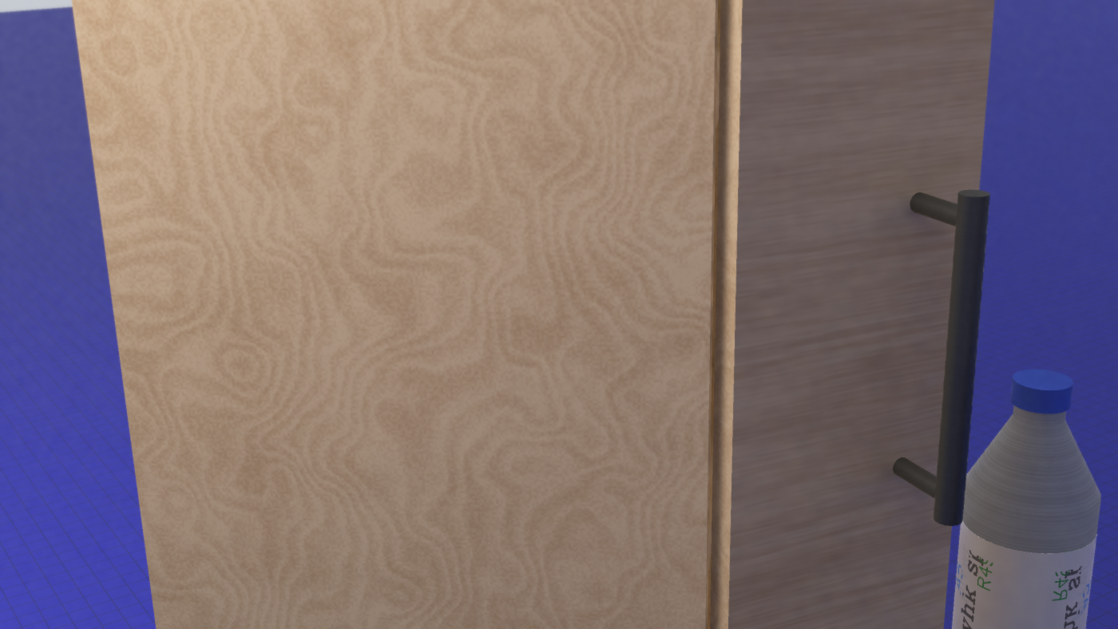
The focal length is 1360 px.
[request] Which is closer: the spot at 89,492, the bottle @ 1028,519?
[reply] the bottle @ 1028,519
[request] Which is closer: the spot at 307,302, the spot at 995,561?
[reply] the spot at 307,302
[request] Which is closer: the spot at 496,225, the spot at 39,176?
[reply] the spot at 496,225
